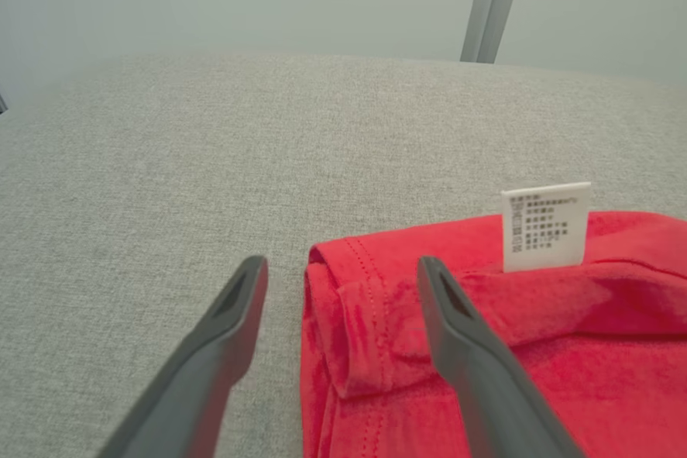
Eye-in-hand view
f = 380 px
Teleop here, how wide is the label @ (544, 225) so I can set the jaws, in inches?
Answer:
1.1in
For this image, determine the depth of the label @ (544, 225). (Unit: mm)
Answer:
123mm
